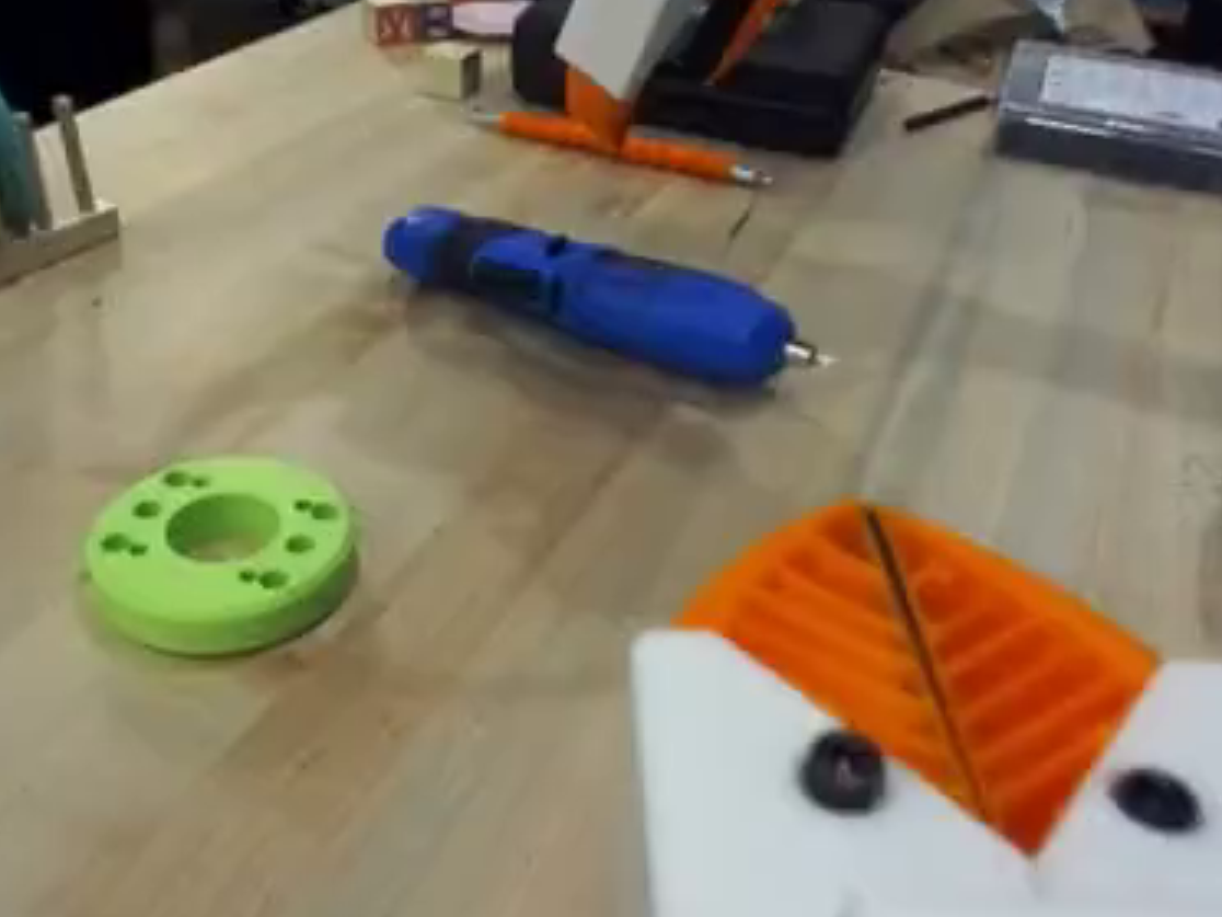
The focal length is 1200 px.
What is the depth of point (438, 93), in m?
0.83
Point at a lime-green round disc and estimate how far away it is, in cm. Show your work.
Position in the image: (221, 543)
Opposite edges: (88, 568), (356, 543)
Apparent size = √((356 − 88)² + (568 − 543)²) = 269 px
Actual size ≈ 8.6 cm
Depth = focal length × actual size / apparent size = 1200 × 8.6 / 269 = 38.4 cm
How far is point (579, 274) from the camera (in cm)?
54.2
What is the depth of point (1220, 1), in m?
1.42
